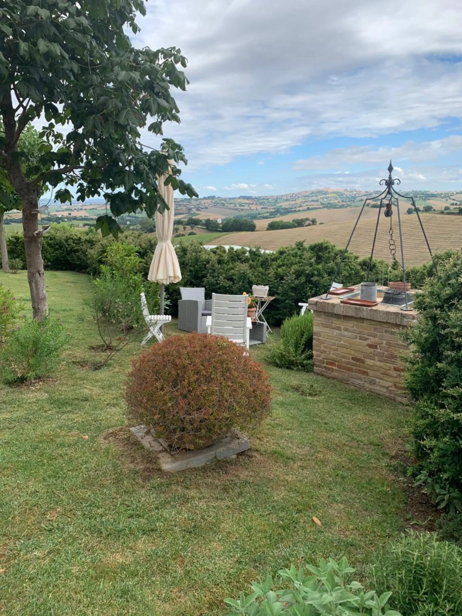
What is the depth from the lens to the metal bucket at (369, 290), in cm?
522.3
